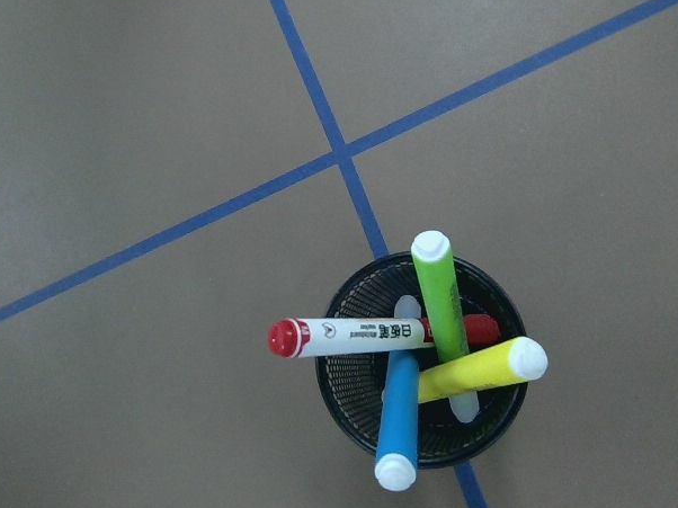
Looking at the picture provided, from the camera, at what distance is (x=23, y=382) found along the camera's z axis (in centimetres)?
38.9

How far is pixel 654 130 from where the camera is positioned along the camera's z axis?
302mm

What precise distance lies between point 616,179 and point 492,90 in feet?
0.307

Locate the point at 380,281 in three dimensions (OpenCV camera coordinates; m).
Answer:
(0.022, 0.014, 0.273)

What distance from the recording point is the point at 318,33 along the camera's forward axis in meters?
0.375

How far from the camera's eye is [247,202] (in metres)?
0.365

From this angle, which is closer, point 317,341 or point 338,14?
point 317,341

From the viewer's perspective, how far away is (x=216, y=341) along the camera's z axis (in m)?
0.352

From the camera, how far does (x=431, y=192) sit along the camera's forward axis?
1.085 ft

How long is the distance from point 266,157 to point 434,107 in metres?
0.120

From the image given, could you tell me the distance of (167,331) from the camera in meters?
0.364

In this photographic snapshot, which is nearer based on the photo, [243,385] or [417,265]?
[417,265]

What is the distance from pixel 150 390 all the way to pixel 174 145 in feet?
0.584

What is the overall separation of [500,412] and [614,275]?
0.118m

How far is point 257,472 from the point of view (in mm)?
328

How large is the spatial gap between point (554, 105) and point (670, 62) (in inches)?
2.72

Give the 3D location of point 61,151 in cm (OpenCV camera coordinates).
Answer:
(-22.3, -8.2, 42.0)

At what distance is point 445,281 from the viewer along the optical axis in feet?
0.698

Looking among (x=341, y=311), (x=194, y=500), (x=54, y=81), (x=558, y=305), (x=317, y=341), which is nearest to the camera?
(x=317, y=341)

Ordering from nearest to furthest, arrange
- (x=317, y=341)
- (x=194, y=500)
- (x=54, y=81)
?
(x=317, y=341), (x=194, y=500), (x=54, y=81)

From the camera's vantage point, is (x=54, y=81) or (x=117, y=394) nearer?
(x=117, y=394)

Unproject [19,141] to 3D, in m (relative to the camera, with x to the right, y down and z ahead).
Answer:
(-0.265, -0.094, 0.434)

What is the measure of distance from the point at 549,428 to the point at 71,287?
1.124 ft
